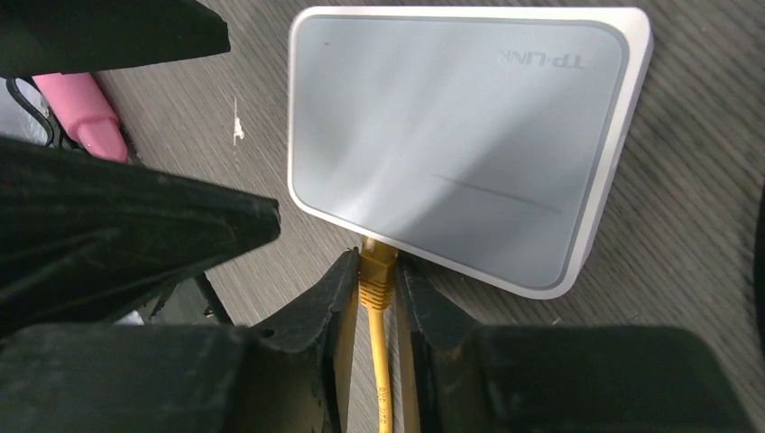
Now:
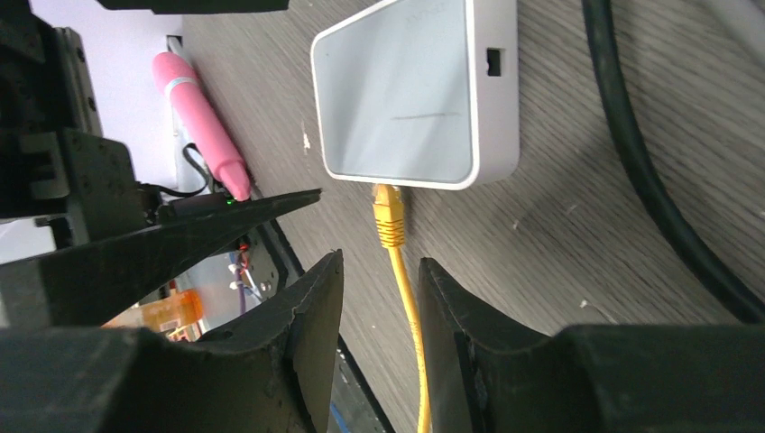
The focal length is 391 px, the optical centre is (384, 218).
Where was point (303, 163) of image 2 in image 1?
[228, 155]
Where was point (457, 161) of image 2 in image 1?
[534, 264]
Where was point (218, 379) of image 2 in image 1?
on the gripper
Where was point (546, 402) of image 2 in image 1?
on the gripper
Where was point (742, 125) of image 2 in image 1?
out of view
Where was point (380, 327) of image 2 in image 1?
hidden
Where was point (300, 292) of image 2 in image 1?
on the gripper
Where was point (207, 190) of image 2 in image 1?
[47, 143]
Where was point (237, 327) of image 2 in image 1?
on the gripper
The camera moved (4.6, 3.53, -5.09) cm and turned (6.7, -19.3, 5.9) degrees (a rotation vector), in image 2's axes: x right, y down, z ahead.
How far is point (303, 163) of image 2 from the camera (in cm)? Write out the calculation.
Match in image 1: (228, 155)
Lens distortion: small
With the camera's turn undone = (228, 155) rotated by (-6.7, 19.3, -5.9) degrees = (365, 213)
Shift in x = 365 − 303 = 62 px
Pixels from centre = 365 − 384 = -19 px
Depth = (focal length × move right − pixels from centre × move ahead) / shift = (391 × 4.6 − (-19) × (-5.09)) / 62 = (1798.6 − 96.71) / 62 = 1701.89 / 62 = 27.4 cm
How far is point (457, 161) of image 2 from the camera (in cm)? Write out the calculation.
Match in image 1: (534, 264)
Lens distortion: small
With the camera's turn undone = (534, 264) rotated by (-6.7, 19.3, -5.9) degrees = (729, 300)
Shift in x = 729 − 457 = 272 px
Pixels from centre = 729 − 384 = 345 px
Depth = (focal length × move right − pixels from centre × move ahead) / shift = (391 × 4.6 − 345 × (-5.09)) / 272 = (1798.6 − (-1756.05)) / 272 = 3554.65 / 272 = 13.1 cm
